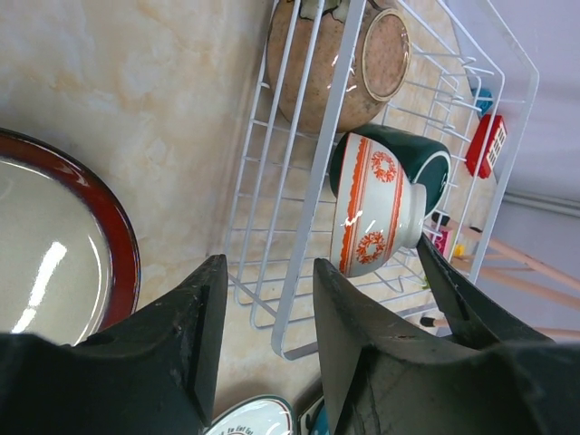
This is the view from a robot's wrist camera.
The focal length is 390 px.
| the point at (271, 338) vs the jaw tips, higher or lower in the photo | Lower. |
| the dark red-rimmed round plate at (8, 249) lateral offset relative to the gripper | Left 152 millimetres. |
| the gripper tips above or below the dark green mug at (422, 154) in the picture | Below. |
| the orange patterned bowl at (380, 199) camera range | 256 millimetres. |
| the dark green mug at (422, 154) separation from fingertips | 243 millimetres. |
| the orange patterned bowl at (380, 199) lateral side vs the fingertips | Right. |
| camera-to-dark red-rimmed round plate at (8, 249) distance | 227 millimetres. |
